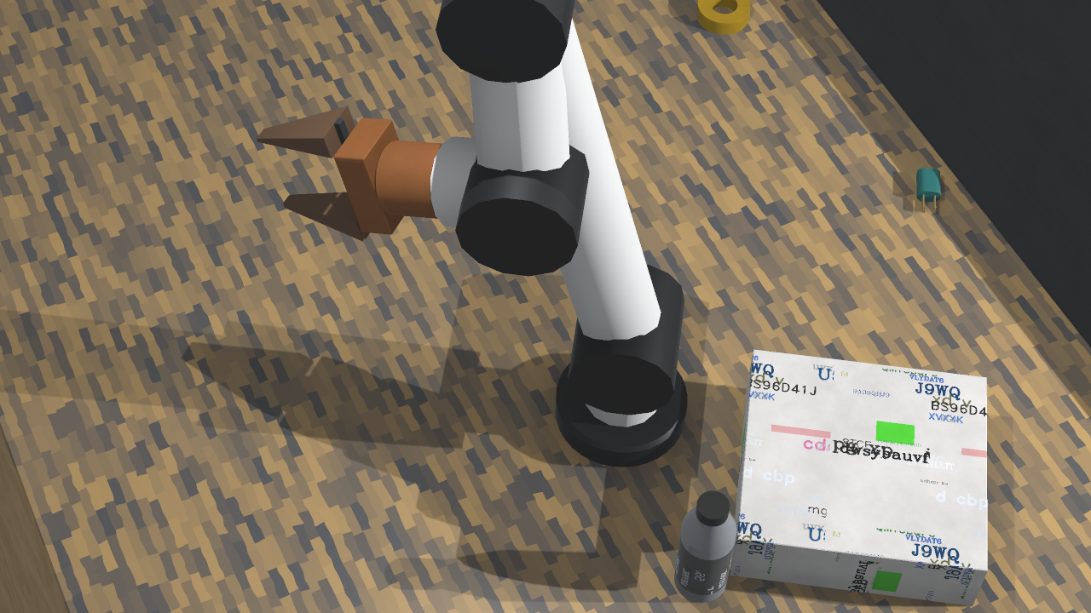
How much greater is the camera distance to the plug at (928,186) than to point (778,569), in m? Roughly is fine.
roughly 0.3m
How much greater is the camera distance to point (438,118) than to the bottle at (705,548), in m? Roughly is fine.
roughly 0.4m
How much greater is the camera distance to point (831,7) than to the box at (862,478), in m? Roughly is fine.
roughly 1.1m
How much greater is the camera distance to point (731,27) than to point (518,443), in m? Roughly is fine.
roughly 0.3m
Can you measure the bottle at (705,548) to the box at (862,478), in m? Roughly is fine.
roughly 0.2m
